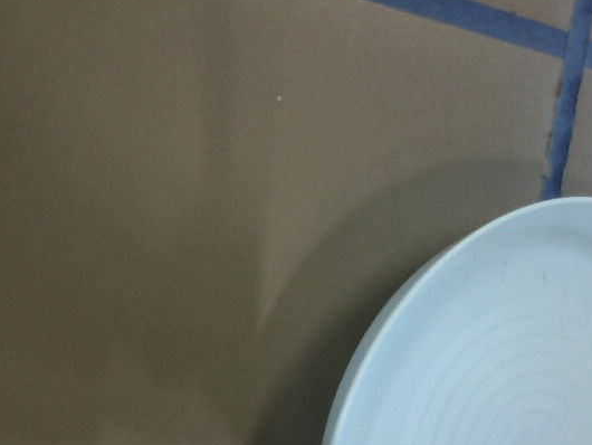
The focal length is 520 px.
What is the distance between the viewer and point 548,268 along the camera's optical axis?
19.0 centimetres

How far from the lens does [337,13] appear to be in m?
0.160

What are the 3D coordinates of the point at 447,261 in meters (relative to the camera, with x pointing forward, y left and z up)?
(0.171, -0.050, -0.013)

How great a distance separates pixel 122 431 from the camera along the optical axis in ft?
0.489

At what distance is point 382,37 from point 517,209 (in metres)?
0.078

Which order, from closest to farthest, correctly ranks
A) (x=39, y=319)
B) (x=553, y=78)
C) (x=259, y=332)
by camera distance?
1. (x=39, y=319)
2. (x=259, y=332)
3. (x=553, y=78)

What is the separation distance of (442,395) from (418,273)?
4.5 cm

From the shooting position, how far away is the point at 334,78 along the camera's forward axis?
161mm

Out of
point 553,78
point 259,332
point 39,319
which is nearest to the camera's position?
point 39,319

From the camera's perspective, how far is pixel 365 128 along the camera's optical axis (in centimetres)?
16.6

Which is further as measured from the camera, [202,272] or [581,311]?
[581,311]

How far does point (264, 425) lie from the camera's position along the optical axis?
16.3 cm

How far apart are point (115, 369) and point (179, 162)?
0.204 feet

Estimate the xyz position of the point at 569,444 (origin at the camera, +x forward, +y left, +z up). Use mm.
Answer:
(202, -106, -86)

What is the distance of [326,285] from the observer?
16.6cm

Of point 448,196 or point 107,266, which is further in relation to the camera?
point 448,196

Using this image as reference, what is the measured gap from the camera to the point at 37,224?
0.450 ft

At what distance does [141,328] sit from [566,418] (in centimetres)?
16.5

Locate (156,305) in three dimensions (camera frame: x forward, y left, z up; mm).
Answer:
(149, 40, -24)

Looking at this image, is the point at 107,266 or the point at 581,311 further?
the point at 581,311

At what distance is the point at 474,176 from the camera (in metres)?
0.181

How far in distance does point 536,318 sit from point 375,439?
7.5 cm

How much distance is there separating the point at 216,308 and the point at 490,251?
0.310 ft
